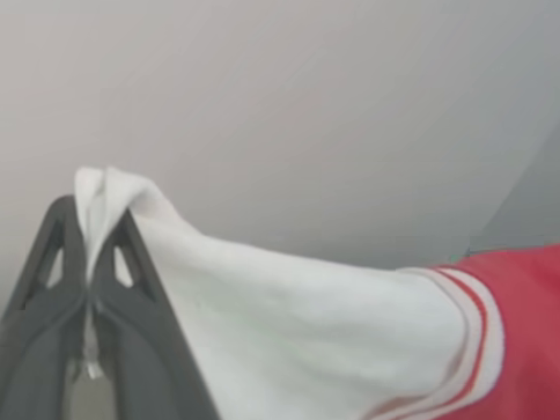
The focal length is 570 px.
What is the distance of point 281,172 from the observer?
2.059 feet

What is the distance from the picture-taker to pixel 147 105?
1.643 feet

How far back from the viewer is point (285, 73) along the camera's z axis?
0.529m

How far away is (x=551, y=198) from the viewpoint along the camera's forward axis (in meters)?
0.819

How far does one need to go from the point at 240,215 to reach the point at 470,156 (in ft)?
0.851

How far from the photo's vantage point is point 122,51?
448 millimetres

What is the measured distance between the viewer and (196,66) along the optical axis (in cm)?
48.7

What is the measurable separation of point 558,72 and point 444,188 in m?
0.168

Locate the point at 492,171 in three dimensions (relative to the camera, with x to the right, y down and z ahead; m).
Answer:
(0.231, -0.047, 0.741)

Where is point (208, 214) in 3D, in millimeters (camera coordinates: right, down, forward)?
(-76, 6, 640)

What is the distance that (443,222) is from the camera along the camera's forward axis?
2.599 feet

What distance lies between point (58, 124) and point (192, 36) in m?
0.144

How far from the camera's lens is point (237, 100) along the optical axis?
0.533m

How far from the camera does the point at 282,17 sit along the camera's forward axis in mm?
484

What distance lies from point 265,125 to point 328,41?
0.101m

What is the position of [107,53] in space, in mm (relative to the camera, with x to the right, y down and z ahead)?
(-137, -127, 444)
